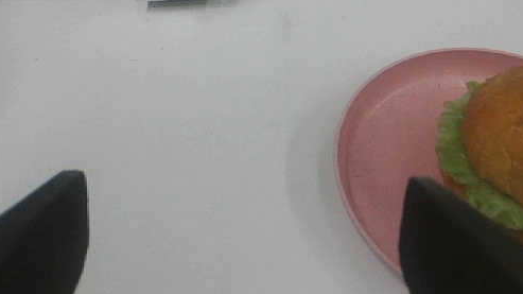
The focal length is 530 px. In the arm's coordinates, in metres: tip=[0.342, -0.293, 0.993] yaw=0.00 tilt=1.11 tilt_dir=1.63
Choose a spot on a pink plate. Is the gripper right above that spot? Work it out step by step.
Pink plate: at (391, 144)
Where the gripper would land: below the picture
Offset right in the picture ≈ 0.089 m
Offset up in the picture ≈ 0.169 m
Picture right, in the arm's axes = (cos(yaw), sin(yaw)) = (cos(0.00), sin(0.00)) = (1.000, 0.000)
Picture up, in the arm's axes = (-sin(yaw), cos(yaw)) = (0.000, 1.000)
Move = offset right · picture right + offset up · picture up = 0.089 · (1.000, 0.000) + 0.169 · (0.000, 1.000) = (0.089, 0.169) m
New position = tip + move = (0.342, -0.293) + (0.089, 0.169) = (0.431, -0.124) m
Distance to move = √(0.089² + 0.169²) = 0.191 m
Lined up (within 0.02 m)? 0.191 ≥ 0.02, so no
